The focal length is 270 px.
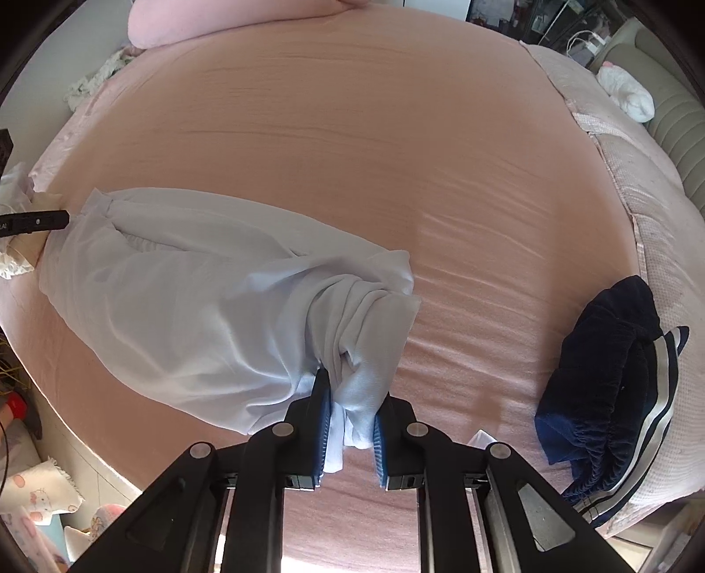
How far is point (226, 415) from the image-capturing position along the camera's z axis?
14.1 centimetres

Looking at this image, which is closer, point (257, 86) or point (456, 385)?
point (456, 385)

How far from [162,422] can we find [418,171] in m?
0.281

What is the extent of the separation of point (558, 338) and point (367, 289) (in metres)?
0.165

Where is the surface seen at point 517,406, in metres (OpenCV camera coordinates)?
(0.114, 0.069, 0.155)

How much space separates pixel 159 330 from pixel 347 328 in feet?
0.450

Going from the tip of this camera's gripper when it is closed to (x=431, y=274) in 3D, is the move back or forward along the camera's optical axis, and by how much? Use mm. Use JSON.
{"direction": "forward", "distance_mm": 52}

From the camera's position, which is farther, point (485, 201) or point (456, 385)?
point (485, 201)

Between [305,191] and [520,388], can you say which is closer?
[520,388]

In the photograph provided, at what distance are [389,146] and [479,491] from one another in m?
0.256

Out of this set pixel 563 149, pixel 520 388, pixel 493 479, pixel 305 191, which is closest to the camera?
pixel 493 479

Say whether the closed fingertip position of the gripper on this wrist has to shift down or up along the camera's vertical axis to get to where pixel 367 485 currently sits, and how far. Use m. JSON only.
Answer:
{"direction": "down", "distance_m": 0.071}

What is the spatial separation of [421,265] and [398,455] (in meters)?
0.139

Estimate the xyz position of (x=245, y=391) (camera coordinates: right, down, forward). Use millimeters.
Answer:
(-60, 48, 140)

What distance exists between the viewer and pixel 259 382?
139 millimetres

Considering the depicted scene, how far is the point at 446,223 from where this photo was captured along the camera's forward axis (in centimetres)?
19.5

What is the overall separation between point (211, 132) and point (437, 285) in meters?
0.282

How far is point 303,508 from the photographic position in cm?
13.3

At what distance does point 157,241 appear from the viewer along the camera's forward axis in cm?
18.2

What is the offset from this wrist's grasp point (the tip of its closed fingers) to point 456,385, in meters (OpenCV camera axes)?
(0.064, 0.014, 0.031)

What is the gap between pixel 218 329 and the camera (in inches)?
5.62

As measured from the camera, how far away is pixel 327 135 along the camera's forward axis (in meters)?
0.221

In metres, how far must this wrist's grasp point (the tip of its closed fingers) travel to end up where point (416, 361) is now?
0.052

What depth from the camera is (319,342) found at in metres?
0.122

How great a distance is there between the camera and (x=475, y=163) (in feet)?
0.719

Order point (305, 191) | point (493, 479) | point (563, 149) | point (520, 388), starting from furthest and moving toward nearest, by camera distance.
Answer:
point (563, 149)
point (305, 191)
point (520, 388)
point (493, 479)

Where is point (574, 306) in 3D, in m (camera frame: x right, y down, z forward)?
(0.192, 0.000, 0.179)
